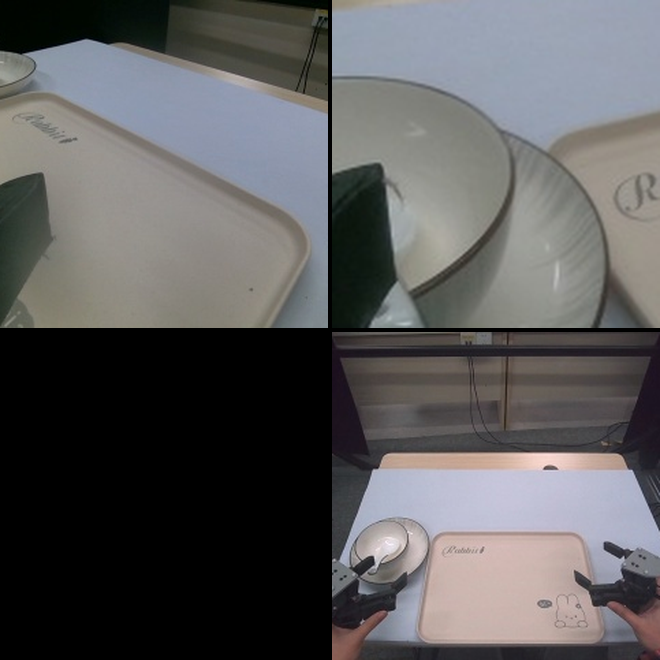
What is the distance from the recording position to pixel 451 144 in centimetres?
19.1

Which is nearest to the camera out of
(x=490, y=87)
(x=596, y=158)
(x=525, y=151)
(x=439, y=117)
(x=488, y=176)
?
(x=488, y=176)

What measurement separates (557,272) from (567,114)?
5.47 inches

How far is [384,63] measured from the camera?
1.229 ft

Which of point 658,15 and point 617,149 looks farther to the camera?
point 658,15

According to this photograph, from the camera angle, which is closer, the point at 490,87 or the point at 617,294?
the point at 617,294

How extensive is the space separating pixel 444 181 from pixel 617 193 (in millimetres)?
110

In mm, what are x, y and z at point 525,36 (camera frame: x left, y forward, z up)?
(-24, 413, 99)

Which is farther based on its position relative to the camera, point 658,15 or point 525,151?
point 658,15

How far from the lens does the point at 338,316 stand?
0.265 ft

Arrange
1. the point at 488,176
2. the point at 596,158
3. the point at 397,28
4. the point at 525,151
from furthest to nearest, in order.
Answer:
1. the point at 397,28
2. the point at 596,158
3. the point at 525,151
4. the point at 488,176

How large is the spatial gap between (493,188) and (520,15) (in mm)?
303

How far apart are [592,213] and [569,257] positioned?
1.9cm

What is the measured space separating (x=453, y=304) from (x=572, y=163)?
0.477 feet

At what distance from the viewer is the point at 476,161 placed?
18.1 centimetres

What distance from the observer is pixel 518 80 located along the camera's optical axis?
1.175 ft

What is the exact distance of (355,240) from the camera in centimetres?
8.6

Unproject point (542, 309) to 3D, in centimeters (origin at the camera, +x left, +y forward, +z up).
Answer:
(-1.8, 19.7, -5.4)

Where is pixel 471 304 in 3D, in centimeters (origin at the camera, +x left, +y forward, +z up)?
(0.7, 16.0, -4.1)

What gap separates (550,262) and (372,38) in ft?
0.844

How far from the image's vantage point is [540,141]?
0.302 metres

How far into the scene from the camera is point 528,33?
16.38 inches

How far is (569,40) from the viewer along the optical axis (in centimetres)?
40.7
